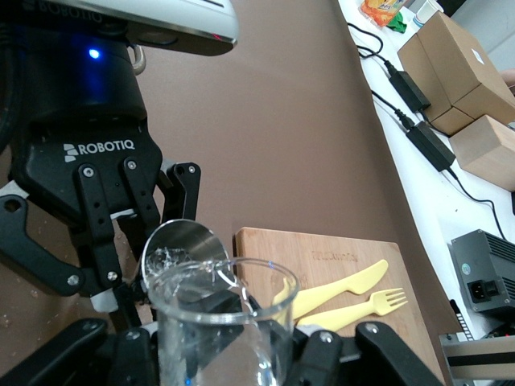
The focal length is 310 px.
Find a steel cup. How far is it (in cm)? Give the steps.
Pixel: (183, 248)
Edges: (141, 260), (213, 234)
Span in pixels = sqrt((213 - 141)^2 + (260 - 234)^2) = 77 px
Real span ≈ 3.9 cm
Distance from the camera = focal length * real span / span in pixels = 310 * 3.9 / 77 = 15.7 cm
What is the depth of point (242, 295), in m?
0.133
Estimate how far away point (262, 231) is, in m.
0.328
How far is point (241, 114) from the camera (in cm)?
42.6
